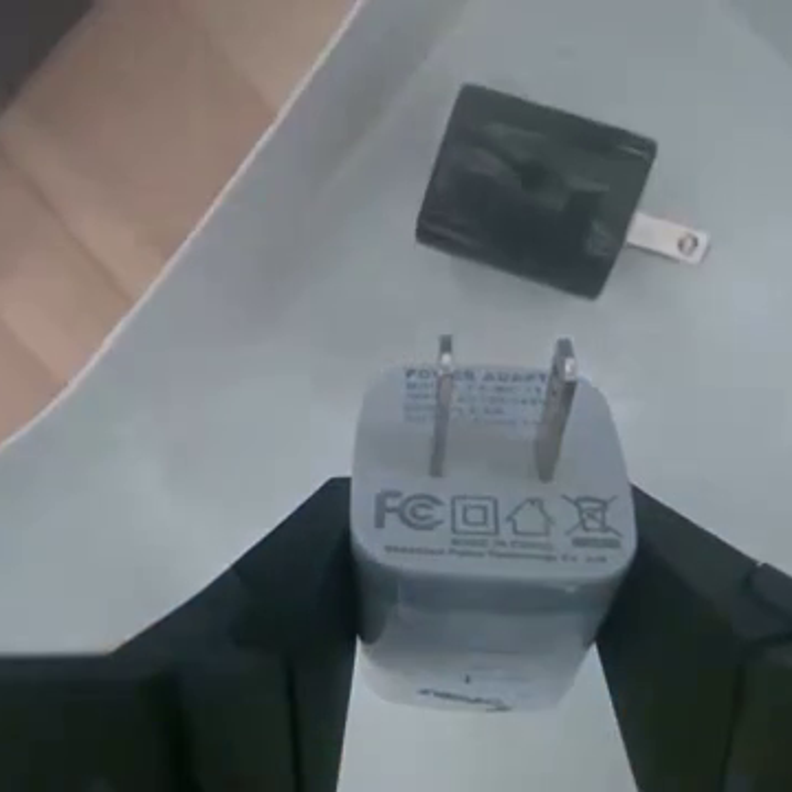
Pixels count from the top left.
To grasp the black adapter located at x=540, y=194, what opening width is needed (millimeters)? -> 41 millimeters
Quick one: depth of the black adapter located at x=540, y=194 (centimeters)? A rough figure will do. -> 14 centimeters
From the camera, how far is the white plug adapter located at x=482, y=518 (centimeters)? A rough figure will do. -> 8 centimeters
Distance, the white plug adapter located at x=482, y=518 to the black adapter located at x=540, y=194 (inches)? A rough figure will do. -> 4 inches
